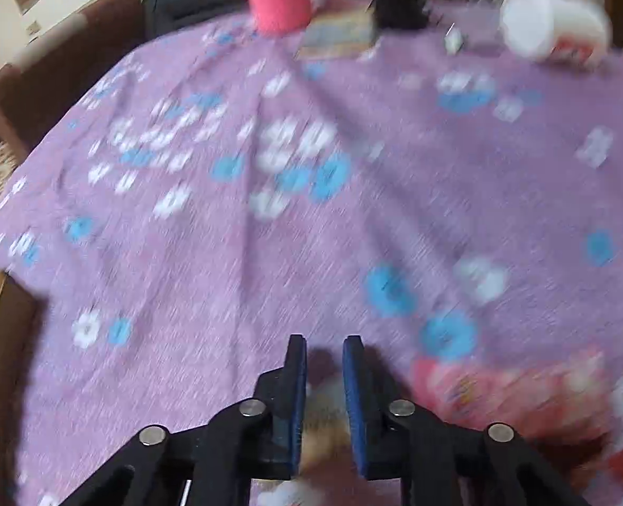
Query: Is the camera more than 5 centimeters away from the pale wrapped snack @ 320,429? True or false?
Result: True
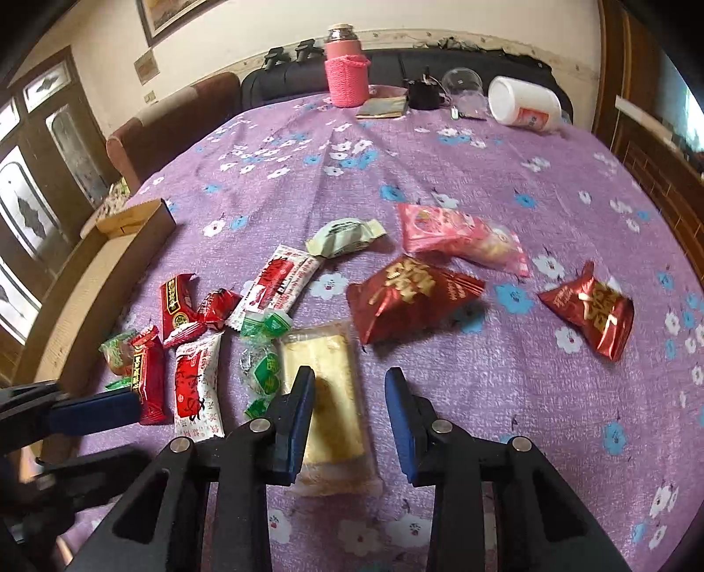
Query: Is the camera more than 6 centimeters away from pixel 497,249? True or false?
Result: True
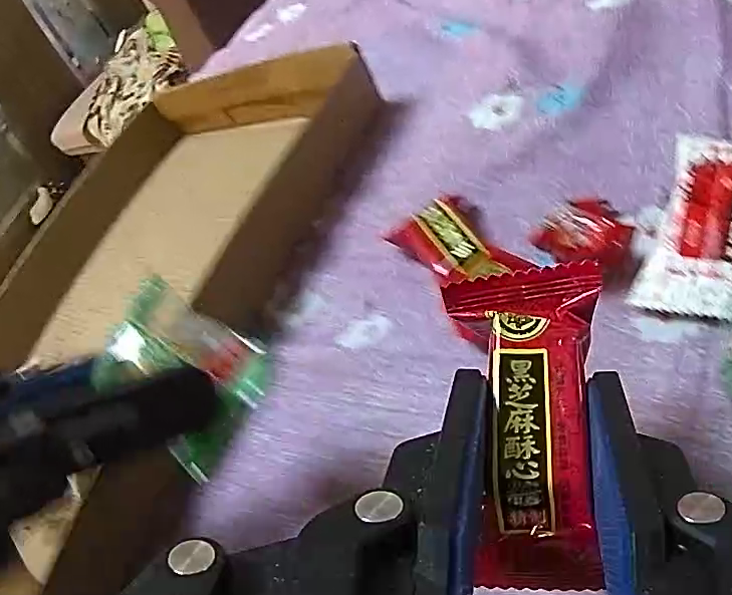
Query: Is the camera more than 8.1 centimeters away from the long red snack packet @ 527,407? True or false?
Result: True
